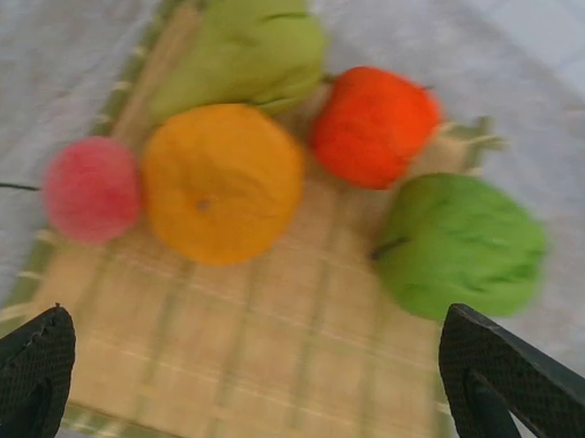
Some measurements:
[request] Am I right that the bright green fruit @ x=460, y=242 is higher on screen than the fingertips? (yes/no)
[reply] Yes
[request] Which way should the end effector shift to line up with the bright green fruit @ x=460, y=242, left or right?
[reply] right
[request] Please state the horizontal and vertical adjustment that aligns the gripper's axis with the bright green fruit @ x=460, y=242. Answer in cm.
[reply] 8.5 right, 3.8 down
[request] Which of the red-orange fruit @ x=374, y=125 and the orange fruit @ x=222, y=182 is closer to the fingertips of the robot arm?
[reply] orange fruit
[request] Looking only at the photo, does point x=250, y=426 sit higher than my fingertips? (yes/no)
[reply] No
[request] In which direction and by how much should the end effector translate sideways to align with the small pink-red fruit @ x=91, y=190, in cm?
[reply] 6.0 left
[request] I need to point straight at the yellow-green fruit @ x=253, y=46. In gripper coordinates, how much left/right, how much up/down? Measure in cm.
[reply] 0.1 left, 3.4 up
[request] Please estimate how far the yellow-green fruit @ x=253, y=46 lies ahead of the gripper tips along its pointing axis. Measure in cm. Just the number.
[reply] 12.3
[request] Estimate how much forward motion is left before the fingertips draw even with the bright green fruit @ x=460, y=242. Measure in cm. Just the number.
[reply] 8.3
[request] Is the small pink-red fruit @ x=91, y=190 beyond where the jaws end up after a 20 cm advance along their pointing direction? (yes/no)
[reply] No
